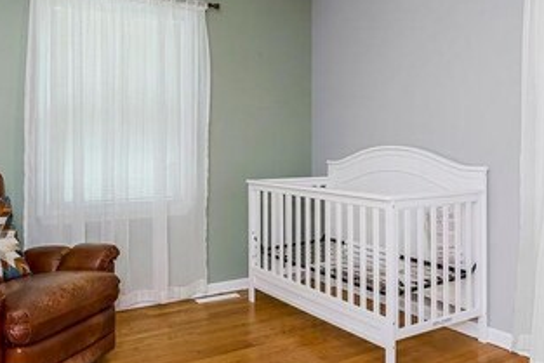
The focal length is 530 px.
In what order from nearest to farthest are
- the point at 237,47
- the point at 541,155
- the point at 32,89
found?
the point at 541,155
the point at 32,89
the point at 237,47

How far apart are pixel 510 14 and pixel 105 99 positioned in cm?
253

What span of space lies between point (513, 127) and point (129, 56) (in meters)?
2.44

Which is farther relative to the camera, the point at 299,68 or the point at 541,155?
the point at 299,68

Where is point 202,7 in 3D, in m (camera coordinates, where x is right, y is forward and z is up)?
(-0.52, 3.82, 1.30)

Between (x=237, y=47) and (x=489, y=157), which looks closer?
(x=489, y=157)

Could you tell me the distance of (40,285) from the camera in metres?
2.46

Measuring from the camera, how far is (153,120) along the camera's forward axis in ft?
12.1

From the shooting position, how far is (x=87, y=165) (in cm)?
346

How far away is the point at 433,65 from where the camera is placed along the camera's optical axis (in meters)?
3.39

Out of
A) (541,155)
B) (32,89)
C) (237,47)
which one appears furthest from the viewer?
(237,47)

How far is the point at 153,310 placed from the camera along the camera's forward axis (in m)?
3.69

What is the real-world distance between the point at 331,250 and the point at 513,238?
1.10 meters

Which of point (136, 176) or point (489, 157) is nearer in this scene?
point (489, 157)

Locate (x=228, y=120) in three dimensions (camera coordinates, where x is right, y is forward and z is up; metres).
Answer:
(-0.34, 4.09, 0.48)

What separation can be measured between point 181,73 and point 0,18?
1214 mm

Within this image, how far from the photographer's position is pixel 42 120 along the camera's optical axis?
328 centimetres

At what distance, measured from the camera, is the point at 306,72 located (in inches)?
177

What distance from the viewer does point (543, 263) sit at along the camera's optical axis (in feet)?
8.84

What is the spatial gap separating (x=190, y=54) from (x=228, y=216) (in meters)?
1.27

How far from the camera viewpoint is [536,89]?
2.75m

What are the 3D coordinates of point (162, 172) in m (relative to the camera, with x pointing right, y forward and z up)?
(-0.77, 3.73, 0.07)

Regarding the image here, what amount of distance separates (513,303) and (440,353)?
0.49 meters
